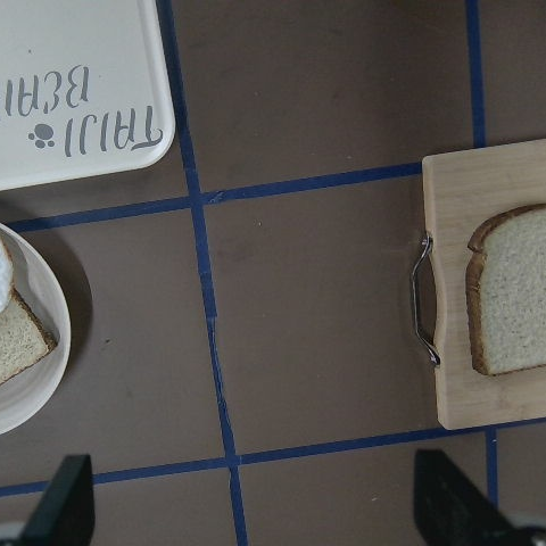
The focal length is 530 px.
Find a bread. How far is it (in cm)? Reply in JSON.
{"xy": [520, 266], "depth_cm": 42.6}
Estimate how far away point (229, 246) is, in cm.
44.8
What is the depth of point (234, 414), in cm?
47.8
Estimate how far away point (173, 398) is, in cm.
47.5
